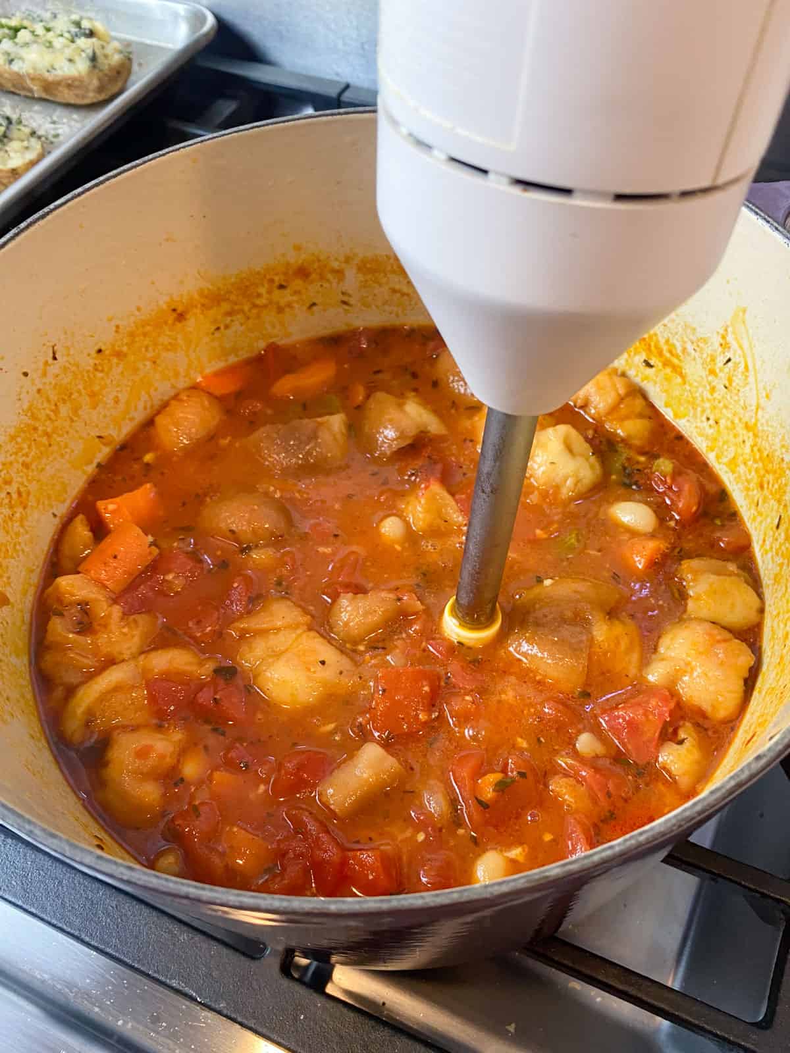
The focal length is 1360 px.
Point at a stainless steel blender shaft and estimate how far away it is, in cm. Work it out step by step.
Pixel: (493, 515)
Opposite edges: (470, 626), (510, 414)
Apparent size = sqrt((510 - 470)**2 + (626 - 414)**2) = 216 px
Physical size ~ 6.1 cm
Distance = focal length * physical size / apparent size = 1360 * 6.1 / 216 = 38.4 cm
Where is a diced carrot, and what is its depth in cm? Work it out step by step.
Pixel: (119, 557)
Opposite edges: (91, 578), (147, 536)
Apparent size = sqrt((147 - 91)**2 + (578 - 536)**2) = 70 px
Physical size ~ 2.5 cm
Distance = focal length * physical size / apparent size = 1360 * 2.5 / 70 = 48.6 cm
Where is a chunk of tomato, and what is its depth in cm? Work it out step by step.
Pixel: (161, 580)
Opposite edges: (120, 605), (199, 556)
Apparent size = sqrt((199 - 120)**2 + (605 - 556)**2) = 93 px
Physical size ~ 3.3 cm
Distance = focal length * physical size / apparent size = 1360 * 3.3 / 93 = 48.3 cm
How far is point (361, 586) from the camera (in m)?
0.482
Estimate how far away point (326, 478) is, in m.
0.519
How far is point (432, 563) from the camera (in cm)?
48.8
